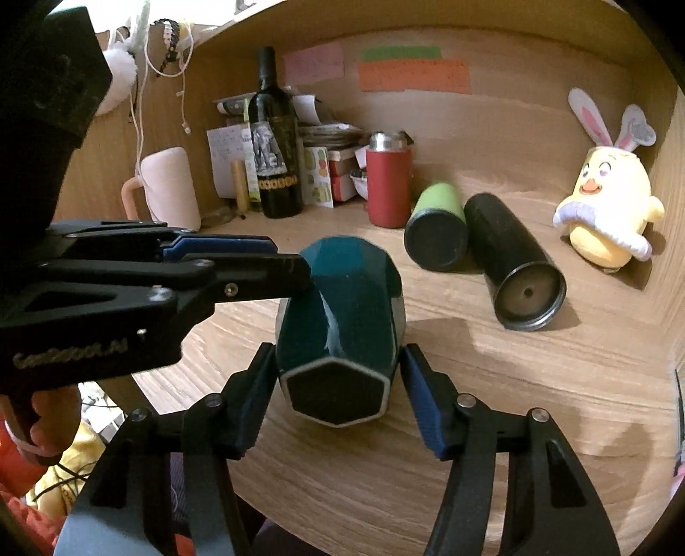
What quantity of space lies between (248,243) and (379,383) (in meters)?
0.090

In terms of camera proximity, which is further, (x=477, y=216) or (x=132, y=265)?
(x=477, y=216)

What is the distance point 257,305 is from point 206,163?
1.310 ft

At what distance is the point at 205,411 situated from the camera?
6.7 centimetres

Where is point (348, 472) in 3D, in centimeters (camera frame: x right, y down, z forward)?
(0.5, 9.5, 10.7)

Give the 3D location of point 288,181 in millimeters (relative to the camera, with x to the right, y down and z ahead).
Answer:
(-78, -163, 395)

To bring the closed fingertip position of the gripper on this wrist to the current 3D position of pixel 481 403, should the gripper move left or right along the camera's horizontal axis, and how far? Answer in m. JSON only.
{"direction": "right", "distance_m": 0.047}

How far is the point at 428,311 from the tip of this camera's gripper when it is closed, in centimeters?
11.0

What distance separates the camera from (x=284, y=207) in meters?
0.416

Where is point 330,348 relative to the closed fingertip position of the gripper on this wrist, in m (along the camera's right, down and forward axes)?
(-0.003, -0.014, -0.040)

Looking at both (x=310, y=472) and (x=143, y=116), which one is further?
(x=143, y=116)

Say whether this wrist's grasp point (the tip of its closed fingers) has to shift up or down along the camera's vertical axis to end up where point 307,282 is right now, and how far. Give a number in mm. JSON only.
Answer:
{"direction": "up", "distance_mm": 37}

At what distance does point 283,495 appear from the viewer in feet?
0.319

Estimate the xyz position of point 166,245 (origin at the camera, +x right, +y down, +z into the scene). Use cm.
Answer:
(-8.0, -1.8, 10.4)

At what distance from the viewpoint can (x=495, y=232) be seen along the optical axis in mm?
203

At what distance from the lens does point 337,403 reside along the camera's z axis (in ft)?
0.322

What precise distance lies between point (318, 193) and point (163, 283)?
1.378ft

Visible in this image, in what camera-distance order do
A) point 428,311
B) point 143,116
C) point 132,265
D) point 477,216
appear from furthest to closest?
1. point 143,116
2. point 477,216
3. point 428,311
4. point 132,265

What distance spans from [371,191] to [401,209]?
0.047m

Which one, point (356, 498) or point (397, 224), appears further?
point (397, 224)

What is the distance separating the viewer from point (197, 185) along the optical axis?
45.2 centimetres

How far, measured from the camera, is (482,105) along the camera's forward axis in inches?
12.55

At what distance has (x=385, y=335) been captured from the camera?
0.100 m

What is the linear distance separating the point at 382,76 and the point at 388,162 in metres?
0.244

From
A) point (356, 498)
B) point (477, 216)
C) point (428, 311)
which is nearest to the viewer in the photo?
point (356, 498)

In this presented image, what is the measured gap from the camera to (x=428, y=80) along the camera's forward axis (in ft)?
1.115

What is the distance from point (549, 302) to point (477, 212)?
0.134m
